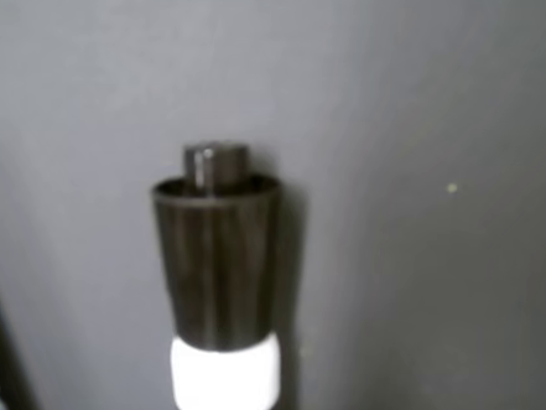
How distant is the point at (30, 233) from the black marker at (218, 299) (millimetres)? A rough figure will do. 42mm
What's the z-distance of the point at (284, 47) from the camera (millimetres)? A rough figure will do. 65mm
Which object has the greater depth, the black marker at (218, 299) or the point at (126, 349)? The point at (126, 349)
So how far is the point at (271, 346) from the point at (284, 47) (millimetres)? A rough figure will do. 44mm
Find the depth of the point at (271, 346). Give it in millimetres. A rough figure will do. 65mm
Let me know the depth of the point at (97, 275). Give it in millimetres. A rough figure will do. 77mm
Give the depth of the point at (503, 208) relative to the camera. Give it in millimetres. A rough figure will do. 68mm
